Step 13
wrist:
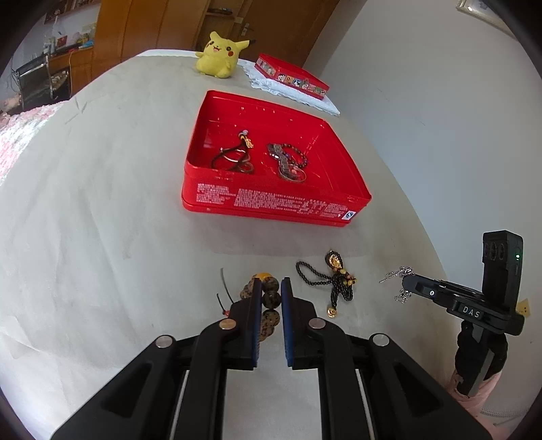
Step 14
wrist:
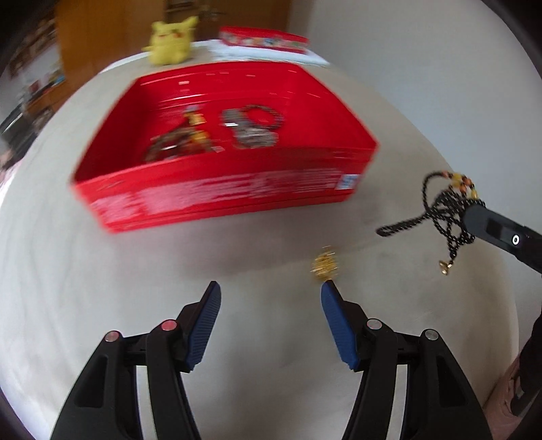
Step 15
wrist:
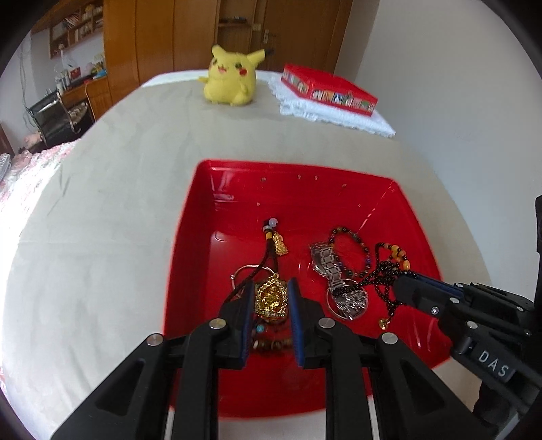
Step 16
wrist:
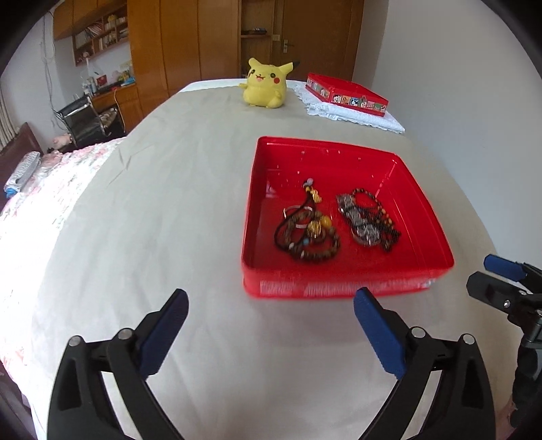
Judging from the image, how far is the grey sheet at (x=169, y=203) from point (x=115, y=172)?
20.6 centimeters
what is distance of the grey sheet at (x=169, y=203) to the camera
29.7 centimeters
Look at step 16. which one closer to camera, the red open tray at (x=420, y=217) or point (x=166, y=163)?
the red open tray at (x=420, y=217)
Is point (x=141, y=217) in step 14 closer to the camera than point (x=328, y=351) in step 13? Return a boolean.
false
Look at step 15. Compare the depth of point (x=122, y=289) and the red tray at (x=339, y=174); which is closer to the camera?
point (x=122, y=289)
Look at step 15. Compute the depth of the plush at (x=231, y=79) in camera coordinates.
37.2 centimeters
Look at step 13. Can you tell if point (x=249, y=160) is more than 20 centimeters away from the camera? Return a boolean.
true
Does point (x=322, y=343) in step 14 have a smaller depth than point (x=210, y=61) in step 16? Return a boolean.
true
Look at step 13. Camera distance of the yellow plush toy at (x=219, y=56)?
44.4 centimeters
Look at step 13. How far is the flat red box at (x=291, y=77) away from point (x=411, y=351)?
82.1 centimeters
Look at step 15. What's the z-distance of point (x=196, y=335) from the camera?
7.1 centimeters
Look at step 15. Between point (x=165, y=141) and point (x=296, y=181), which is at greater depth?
point (x=165, y=141)
